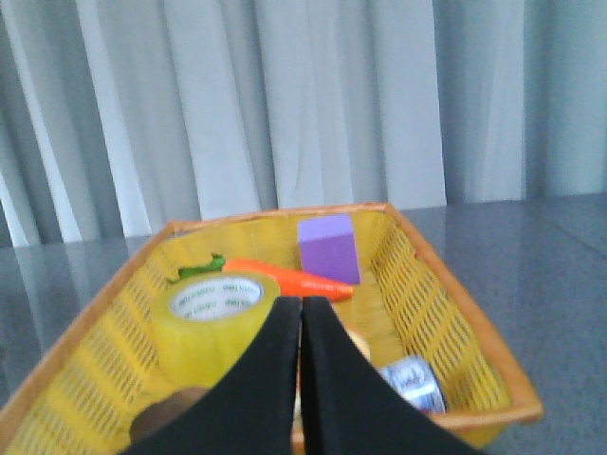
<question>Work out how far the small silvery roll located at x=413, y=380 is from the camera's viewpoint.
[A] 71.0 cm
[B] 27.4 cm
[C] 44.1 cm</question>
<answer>[B] 27.4 cm</answer>
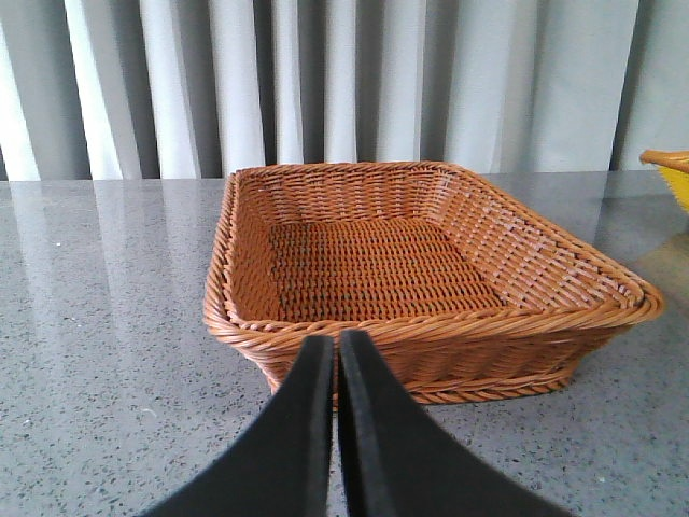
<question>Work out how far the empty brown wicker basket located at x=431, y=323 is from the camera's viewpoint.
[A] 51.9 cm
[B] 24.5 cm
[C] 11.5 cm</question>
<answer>[B] 24.5 cm</answer>
